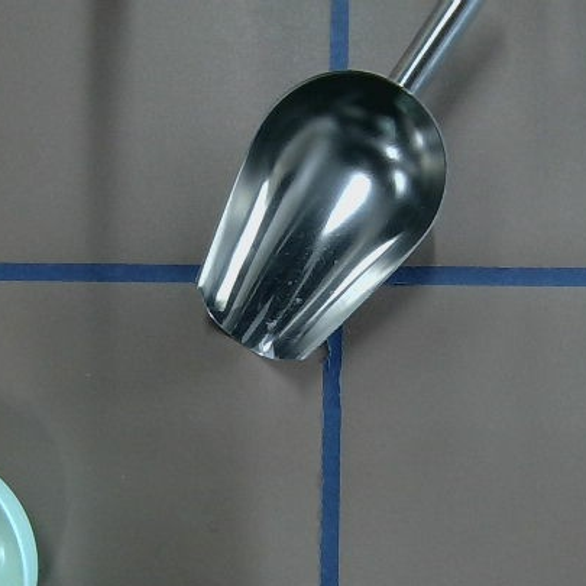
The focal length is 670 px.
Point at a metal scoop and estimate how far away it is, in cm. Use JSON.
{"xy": [334, 198], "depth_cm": 32.2}
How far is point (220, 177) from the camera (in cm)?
35.1
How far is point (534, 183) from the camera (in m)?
0.341
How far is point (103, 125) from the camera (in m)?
0.355
